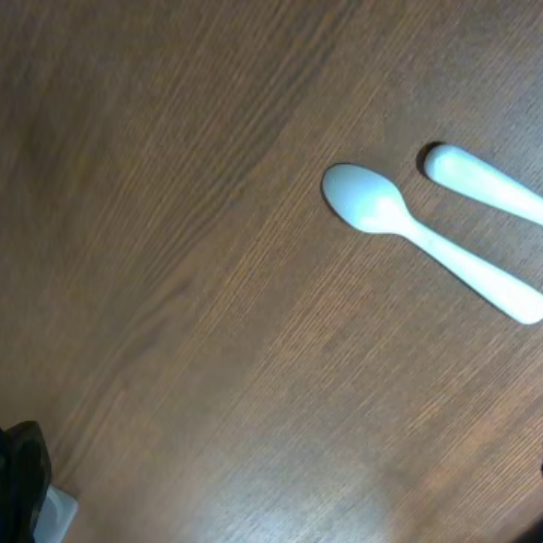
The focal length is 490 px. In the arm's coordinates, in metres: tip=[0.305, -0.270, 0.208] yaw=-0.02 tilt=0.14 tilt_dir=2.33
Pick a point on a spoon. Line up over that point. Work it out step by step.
Spoon: pixel (364, 196)
Where the gripper would land: (320, 213)
Offset right in the picture ≈ 0.025 m
Offset up in the picture ≈ 0.013 m
Picture right, in the arm's axes = (cos(yaw), sin(yaw)) = (cos(-0.02), sin(-0.02)) = (1.000, -0.020)
Picture up, in the arm's axes = (-sin(yaw), cos(yaw)) = (0.020, 1.000)
Move = offset right · picture right + offset up · picture up = 0.025 · (1.000, -0.020) + 0.013 · (0.020, 1.000) = (0.025, 0.012) m
Goal = tip + move = (0.305, -0.270) + (0.025, 0.012) = (0.330, -0.258) m
Length of the move = √(0.025² + 0.012²) = 0.028 m
Lined up before moving (within 0.02 m)? 0.028 ≥ 0.02, so no
